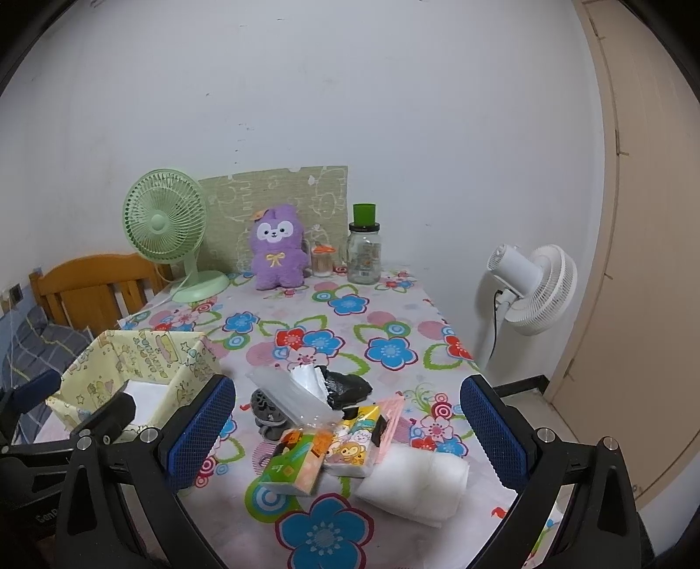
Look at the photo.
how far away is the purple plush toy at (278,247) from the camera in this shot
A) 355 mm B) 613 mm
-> B)
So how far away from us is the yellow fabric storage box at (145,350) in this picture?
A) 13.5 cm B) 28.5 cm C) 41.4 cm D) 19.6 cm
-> B)
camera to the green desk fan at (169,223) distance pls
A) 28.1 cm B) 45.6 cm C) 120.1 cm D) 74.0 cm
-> B)
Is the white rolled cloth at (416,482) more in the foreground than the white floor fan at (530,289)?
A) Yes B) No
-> A)
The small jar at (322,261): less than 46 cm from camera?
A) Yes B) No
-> B)
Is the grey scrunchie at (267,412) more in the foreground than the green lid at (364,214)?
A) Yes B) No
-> A)
